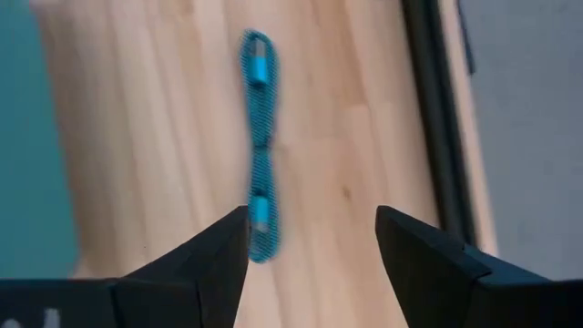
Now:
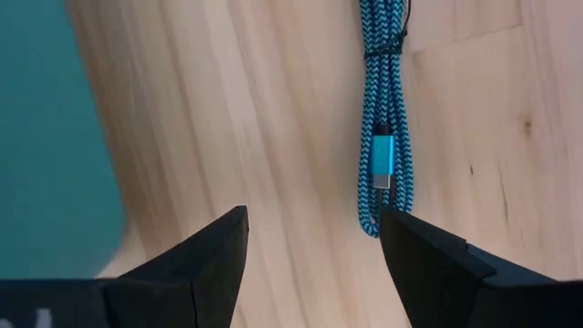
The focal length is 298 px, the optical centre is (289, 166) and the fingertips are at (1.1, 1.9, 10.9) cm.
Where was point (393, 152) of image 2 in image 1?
[268, 208]
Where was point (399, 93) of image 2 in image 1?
[272, 171]
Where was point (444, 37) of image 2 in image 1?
[300, 137]
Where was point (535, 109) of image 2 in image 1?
[352, 183]
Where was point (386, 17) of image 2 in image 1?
[265, 126]
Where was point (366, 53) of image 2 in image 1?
[254, 145]
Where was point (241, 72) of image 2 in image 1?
[174, 150]
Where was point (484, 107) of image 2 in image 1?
[323, 180]
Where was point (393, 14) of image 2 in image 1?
[269, 124]
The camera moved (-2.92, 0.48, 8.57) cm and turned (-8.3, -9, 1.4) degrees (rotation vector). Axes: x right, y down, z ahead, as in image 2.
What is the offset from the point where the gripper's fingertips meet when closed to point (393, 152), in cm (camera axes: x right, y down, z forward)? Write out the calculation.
Same point in image 1: (268, 208)
Lens distortion: small
With the camera's turn undone = (268, 208) rotated by (8.3, 9, -1.4) degrees = (315, 164)
Parallax in x = 315 - 393 = -78 px
Pixels from centre = 315 - 289 = 26 px
Depth = (focal length * move right - pixels from centre * move ahead) / parallax = (298 * (-2.92) - 26 * 8.57) / (-78) = (-870.16 - 222.82) / (-78) = -1092.98 / (-78) = 14.0 cm
Right of the camera = (x - centre x) * depth / focal length = (393 - 289) * 14.0 / 298 = 4.9 cm
Down from the camera = (y - centre y) * depth / focal length = (152 - 166) * 14.0 / 298 = -0.7 cm
From the fingertips = (right, down, depth) - fingertips = (4.9, -0.7, 14.0) - (1.1, 1.9, 10.9) = (3.8, -2.6, 3.1) cm
If I closed now, would that point be between the fingertips? no
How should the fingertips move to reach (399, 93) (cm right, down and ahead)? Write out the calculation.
Same point in image 1: (272, 171)
Lens distortion: small
With the camera's turn undone = (272, 171) rotated by (8.3, 9, -1.4) degrees = (319, 127)
Parallax in x = 319 - 399 = -80 px
Pixels from centre = 319 - 289 = 30 px
Depth = (focal length * move right - pixels from centre * move ahead) / parallax = (298 * (-2.92) - 30 * 8.57) / (-80) = (-870.16 - 257.1) / (-80) = -1127.26 / (-80) = 14.1 cm
Right of the camera = (x - centre x) * depth / focal length = (399 - 289) * 14.1 / 298 = 5.2 cm
Down from the camera = (y - centre y) * depth / focal length = (93 - 166) * 14.1 / 298 = -3.5 cm
From the fingertips = (right, down, depth) - fingertips = (5.2, -3.5, 14.1) - (1.1, 1.9, 10.9) = (4.1, -5.4, 3.2) cm
If I closed now, would that point be between the fingertips? no
